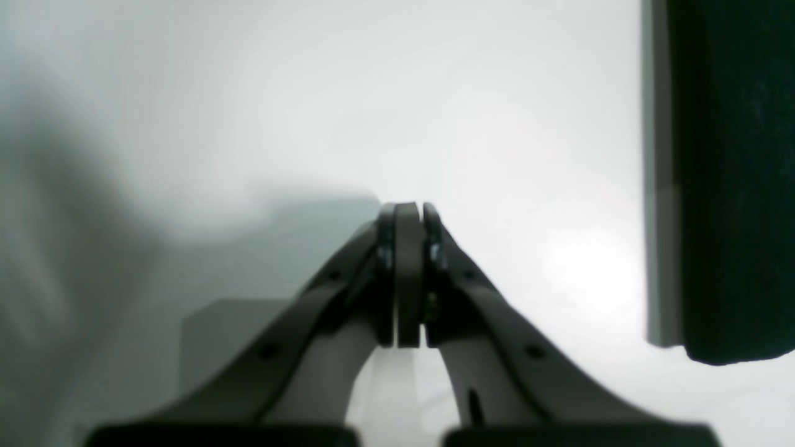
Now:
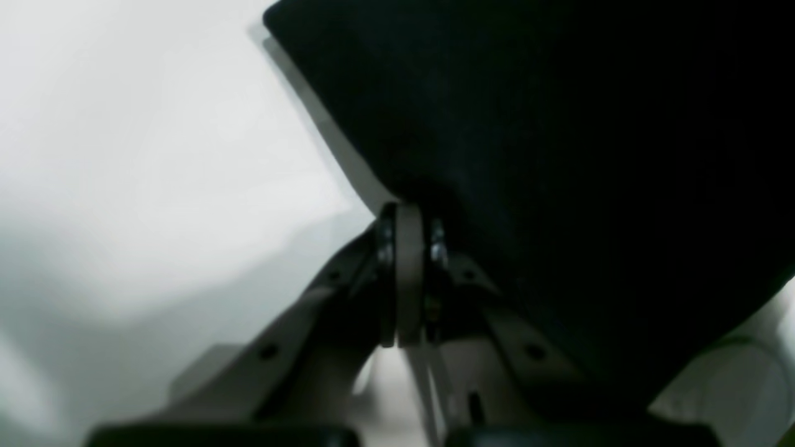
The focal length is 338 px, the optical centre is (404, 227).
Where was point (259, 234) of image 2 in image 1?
[603, 115]
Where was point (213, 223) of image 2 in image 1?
[575, 95]
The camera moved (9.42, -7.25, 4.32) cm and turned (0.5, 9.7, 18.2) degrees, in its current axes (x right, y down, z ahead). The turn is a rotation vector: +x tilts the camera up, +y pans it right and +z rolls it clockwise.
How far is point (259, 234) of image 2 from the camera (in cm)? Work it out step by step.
In image 1: (603, 115)
Lens distortion: small
Corrected for the turn = (603, 115) rotated by (-0.5, -9.7, -18.2) degrees = (493, 82)
Parallax in x = 493 - 259 = 234 px
Pixels from centre = 493 - 404 = 89 px
Depth = (focal length · move right - pixels from centre · move ahead) / parallax = (338 · 9.42 - 89 · 4.32) / 234 = (3183.96 - 384.48) / 234 = 2799.48 / 234 = 12.0 cm
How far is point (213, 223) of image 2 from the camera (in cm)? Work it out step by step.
In image 1: (575, 95)
Lens distortion: small
Corrected for the turn = (575, 95) rotated by (-0.5, -9.7, -18.2) degrees = (464, 70)
Parallax in x = 464 - 213 = 251 px
Pixels from centre = 464 - 404 = 60 px
Depth = (focal length · move right - pixels from centre · move ahead) / parallax = (338 · 9.42 - 60 · 4.32) / 251 = (3183.96 - 259.2) / 251 = 2924.76 / 251 = 11.7 cm
